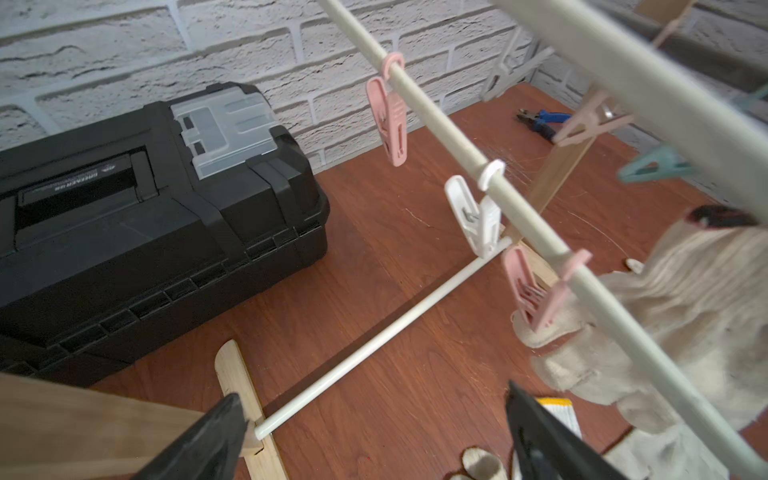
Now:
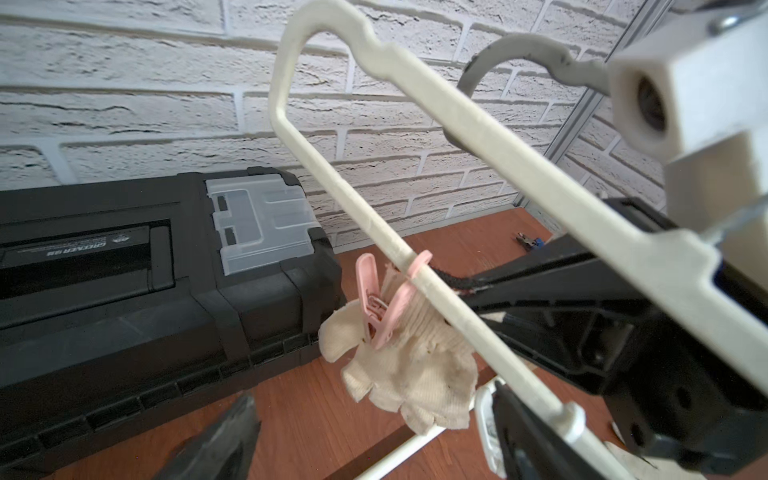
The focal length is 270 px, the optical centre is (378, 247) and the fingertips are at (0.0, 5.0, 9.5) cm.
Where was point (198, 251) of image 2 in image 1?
[173, 164]
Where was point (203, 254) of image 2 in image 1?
[177, 166]
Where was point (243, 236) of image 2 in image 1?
[210, 145]
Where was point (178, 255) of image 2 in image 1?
[156, 171]
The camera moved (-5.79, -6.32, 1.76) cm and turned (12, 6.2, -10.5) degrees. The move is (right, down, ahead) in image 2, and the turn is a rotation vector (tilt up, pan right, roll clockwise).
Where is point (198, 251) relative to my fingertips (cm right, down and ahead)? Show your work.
Match in image 1: (173, 164)
Lens distortion: small, but non-square pixels can throw off triangulation
Depth ≈ 24.1 cm
Right of the camera = (x - centre x) · depth / focal length = (198 - 378) · 24.1 / 270 = -16.1 cm
Down from the camera = (y - centre y) · depth / focal length = (251 - 247) · 24.1 / 270 = 0.4 cm
Offset = (right, down, depth) - fingertips = (-16.1, 0.4, 24.1) - (0.0, 5.0, 9.5) = (-16.1, -4.6, 14.6) cm
Would the fingertips close on that exact spot? no
